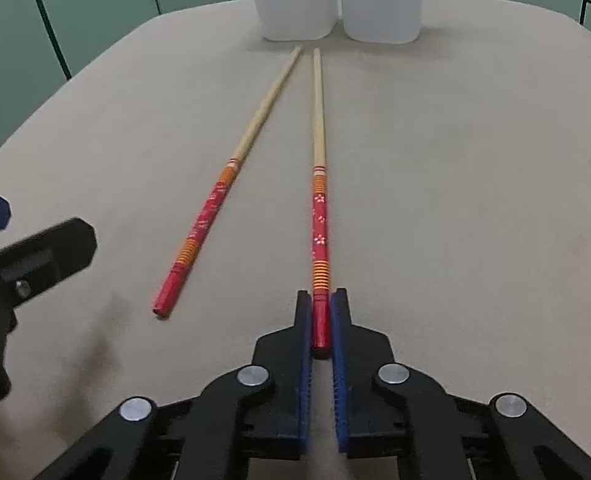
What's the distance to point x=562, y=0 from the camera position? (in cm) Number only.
106.7
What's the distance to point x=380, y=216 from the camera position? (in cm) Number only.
15.5
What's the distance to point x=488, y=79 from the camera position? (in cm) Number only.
21.6
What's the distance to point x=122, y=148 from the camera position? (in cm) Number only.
22.6
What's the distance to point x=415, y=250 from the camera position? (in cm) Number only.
14.1
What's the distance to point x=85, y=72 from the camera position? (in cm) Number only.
36.1
